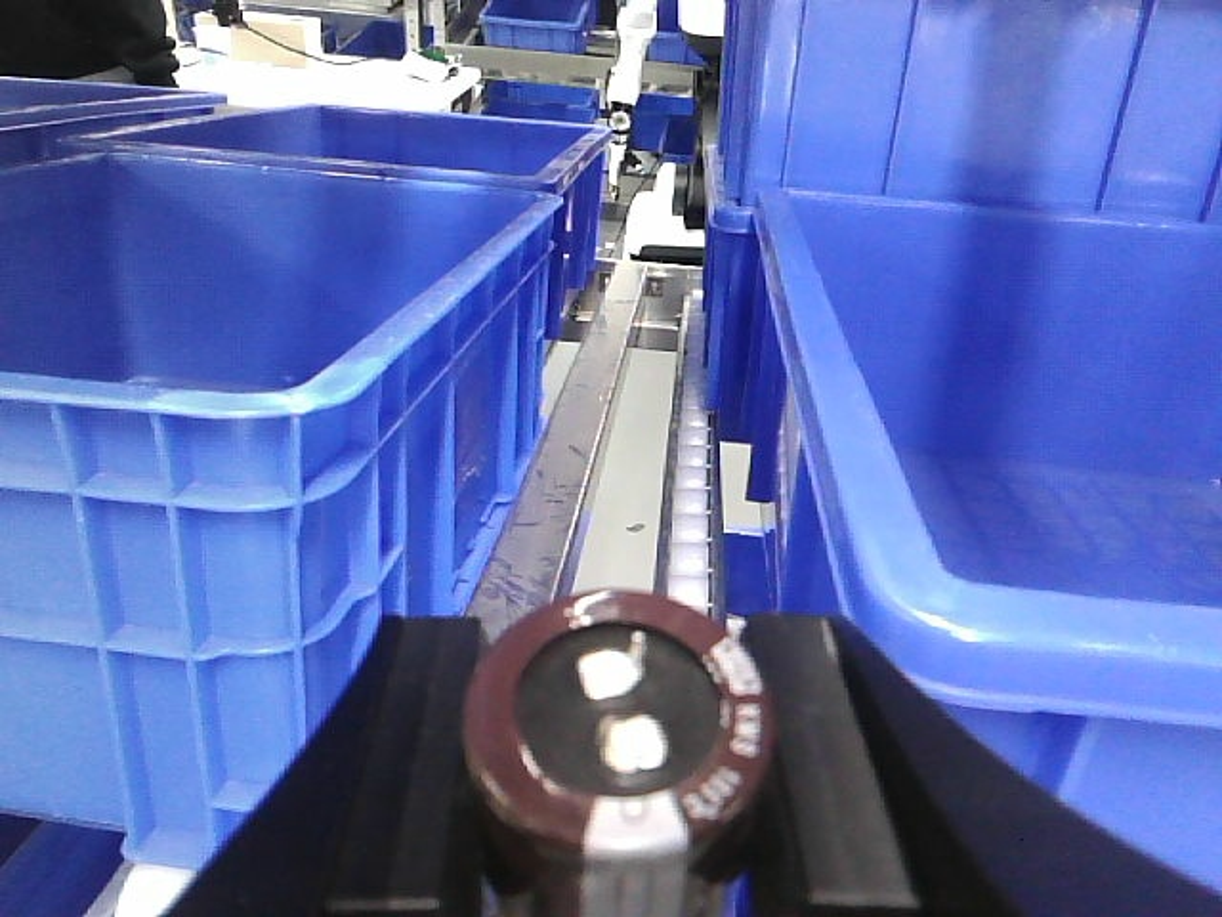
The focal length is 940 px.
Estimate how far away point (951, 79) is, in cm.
56.1
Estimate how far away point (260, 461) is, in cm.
24.4
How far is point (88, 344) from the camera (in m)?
0.617
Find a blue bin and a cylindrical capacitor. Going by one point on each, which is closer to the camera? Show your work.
Blue bin: at (273, 371), depth ≈ 67.5 cm
Cylindrical capacitor: at (617, 730), depth ≈ 8.3 cm
Depths: 8.3 < 67.5
Closer to the camera: cylindrical capacitor
